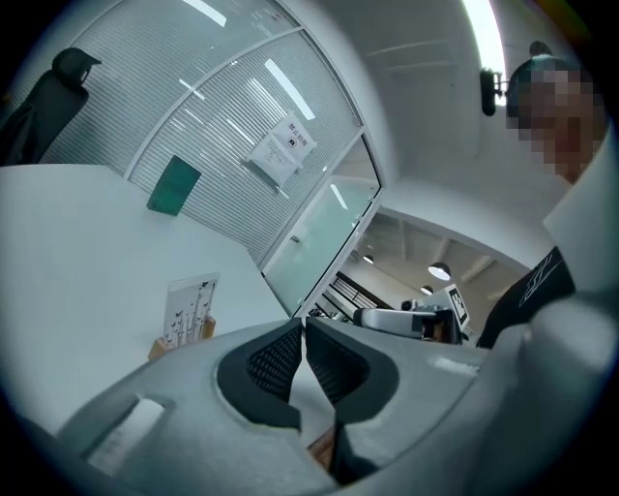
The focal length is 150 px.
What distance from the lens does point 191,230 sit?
1.967ft

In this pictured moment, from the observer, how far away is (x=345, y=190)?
2168mm

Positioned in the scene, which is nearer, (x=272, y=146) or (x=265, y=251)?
(x=272, y=146)

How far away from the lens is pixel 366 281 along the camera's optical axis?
5.725 metres

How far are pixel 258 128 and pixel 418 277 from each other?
6604 millimetres

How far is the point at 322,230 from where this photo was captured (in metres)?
2.156

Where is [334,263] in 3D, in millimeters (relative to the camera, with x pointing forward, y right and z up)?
(1893, 357, -233)

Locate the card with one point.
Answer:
(186, 307)

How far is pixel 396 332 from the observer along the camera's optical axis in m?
0.134

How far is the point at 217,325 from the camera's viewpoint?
26.5 cm

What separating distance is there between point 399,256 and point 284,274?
17.442ft

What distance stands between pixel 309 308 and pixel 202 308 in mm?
1912

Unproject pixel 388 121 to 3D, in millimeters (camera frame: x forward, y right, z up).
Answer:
(1413, 1061, 1629)

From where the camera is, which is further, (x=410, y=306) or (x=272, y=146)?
(x=272, y=146)

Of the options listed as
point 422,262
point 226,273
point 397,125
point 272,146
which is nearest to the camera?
point 226,273

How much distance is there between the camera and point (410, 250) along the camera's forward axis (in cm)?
472.3

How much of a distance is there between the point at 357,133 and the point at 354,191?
0.927m

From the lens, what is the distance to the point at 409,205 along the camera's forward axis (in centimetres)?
173.8
